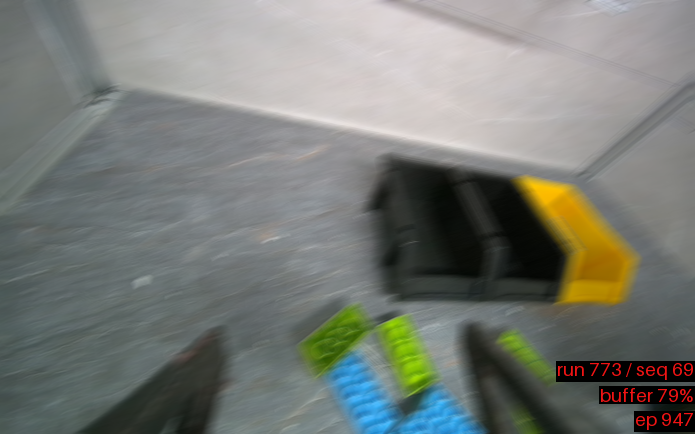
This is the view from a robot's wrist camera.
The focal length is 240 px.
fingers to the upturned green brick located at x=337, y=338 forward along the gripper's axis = 10.2 cm
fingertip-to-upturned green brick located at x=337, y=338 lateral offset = 0.9 cm left
